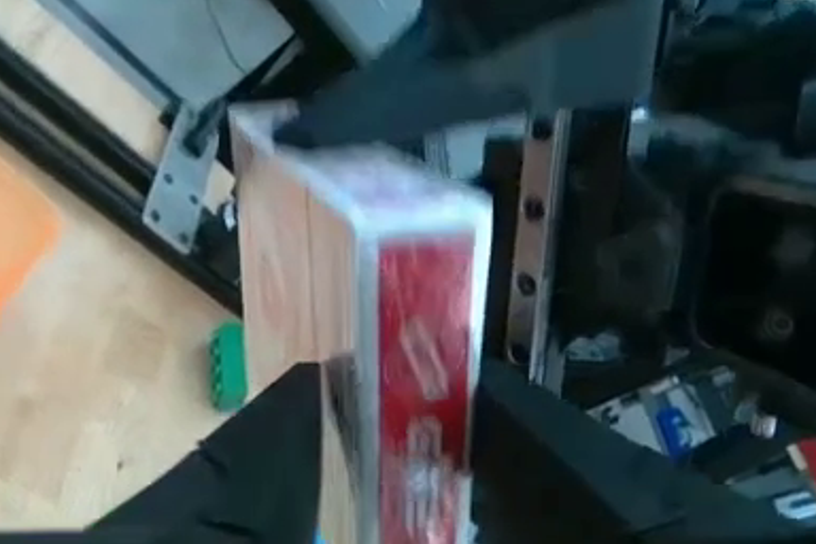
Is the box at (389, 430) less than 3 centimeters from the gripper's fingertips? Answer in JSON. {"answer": true}
